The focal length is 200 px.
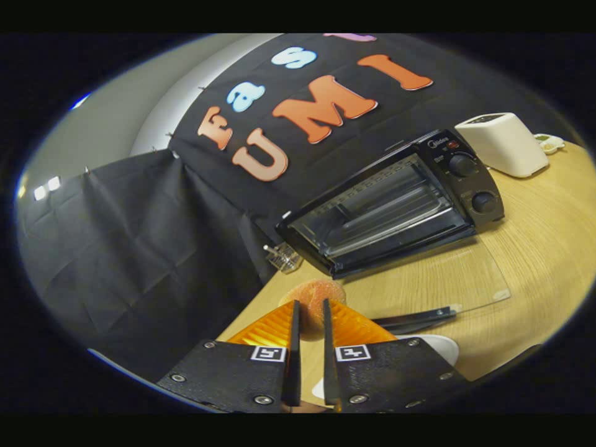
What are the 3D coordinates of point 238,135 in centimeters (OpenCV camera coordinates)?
(-29.3, -49.3, 87.3)

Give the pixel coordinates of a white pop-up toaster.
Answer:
(505, 144)

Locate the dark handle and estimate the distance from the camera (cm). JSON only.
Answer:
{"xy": [415, 318], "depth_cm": 18.5}

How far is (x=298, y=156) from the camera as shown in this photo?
0.833 meters

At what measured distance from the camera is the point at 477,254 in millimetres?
196

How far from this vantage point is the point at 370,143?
0.672 meters

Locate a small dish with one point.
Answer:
(550,143)

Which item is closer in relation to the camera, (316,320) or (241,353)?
(241,353)

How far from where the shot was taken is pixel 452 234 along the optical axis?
23.8cm

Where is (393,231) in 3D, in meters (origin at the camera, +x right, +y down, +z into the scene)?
(0.153, 0.014, 0.302)

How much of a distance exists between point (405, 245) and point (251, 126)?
0.856 metres

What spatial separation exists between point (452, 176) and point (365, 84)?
60.1 centimetres

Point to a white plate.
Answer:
(440, 345)

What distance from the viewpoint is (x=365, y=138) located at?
666 millimetres

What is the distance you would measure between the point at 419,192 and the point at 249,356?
414mm

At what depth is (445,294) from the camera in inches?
7.64

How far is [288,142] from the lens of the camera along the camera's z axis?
80.7cm

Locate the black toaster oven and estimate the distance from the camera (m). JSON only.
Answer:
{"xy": [471, 180], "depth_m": 0.183}

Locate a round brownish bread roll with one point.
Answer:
(315, 289)

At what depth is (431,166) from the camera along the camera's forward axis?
208 mm

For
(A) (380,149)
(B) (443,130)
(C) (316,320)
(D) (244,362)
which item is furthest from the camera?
(A) (380,149)

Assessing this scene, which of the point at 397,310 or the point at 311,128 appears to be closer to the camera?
the point at 397,310

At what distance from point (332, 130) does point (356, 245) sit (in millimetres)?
576
